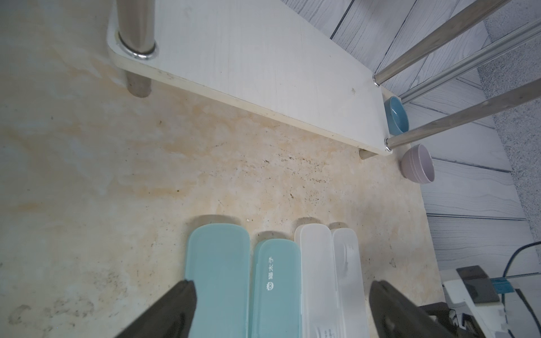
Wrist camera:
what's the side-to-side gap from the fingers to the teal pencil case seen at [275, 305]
Left: 0.3 cm
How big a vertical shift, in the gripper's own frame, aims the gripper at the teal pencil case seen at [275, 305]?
Down: 15.7 cm
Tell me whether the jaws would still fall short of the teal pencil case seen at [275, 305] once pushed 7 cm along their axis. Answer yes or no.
Yes
